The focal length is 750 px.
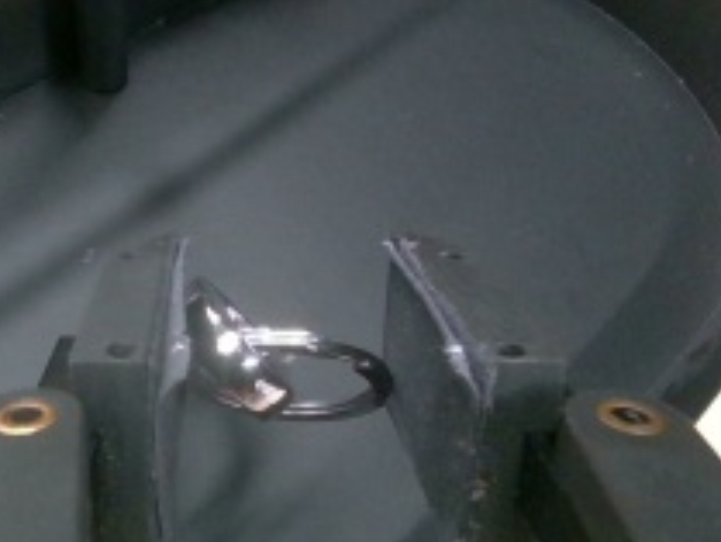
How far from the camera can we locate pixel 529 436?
80 millimetres

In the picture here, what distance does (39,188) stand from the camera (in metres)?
0.161

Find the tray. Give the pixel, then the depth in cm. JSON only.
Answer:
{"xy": [588, 94], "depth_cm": 23.0}

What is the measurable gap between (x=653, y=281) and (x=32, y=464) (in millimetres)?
171

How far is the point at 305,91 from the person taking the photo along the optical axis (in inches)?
7.87

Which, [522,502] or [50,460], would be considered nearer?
[50,460]

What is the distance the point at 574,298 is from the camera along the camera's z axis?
7.48 inches

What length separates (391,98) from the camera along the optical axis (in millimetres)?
207

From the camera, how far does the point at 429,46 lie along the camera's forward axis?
222 mm

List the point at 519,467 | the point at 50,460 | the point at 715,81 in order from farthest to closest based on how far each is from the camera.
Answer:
the point at 715,81, the point at 519,467, the point at 50,460

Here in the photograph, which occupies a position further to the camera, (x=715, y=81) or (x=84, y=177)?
(x=715, y=81)

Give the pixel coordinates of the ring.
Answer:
(294, 367)

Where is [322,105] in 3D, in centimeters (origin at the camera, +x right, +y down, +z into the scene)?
(-1.1, -4.4, 19.9)

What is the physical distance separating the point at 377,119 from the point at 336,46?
2.7cm

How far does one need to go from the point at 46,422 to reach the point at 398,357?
0.049 m

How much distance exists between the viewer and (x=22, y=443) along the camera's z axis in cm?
6.3

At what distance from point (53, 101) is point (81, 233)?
0.129 feet

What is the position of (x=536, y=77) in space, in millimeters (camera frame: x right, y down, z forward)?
(49, -56, 227)

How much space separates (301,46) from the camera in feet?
0.683
